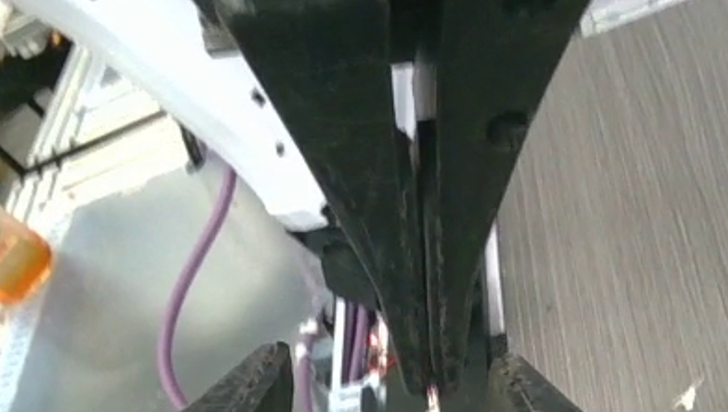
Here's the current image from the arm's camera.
1. Pixel <686, 41> — depth?
22.7 inches
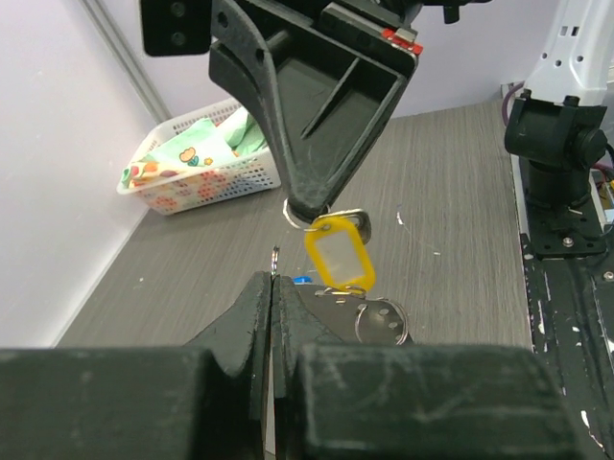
2. Pixel <146, 196> — depth?
31.0 inches
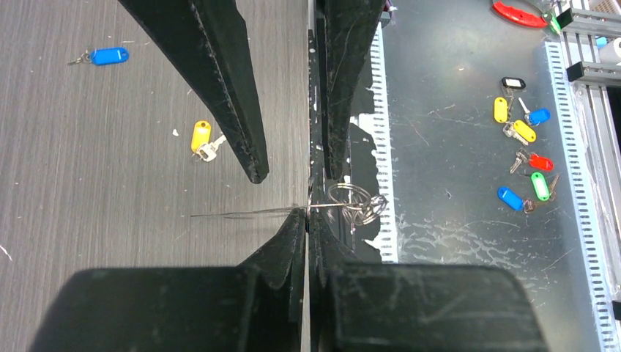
3. Pixel <184, 45> — depth?
3.2 inches
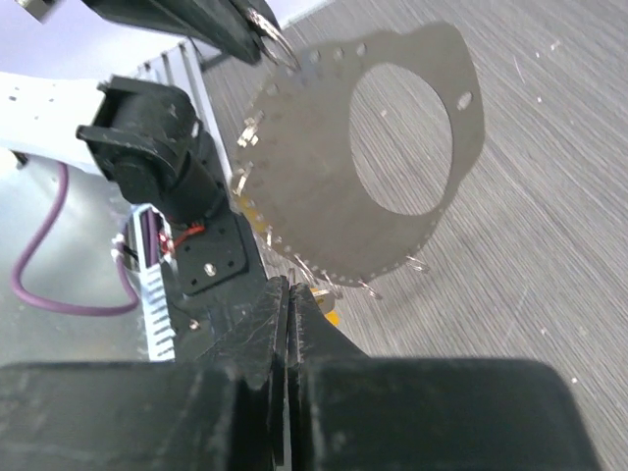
4. Pixel <481, 279> — depth?
12.8 inches
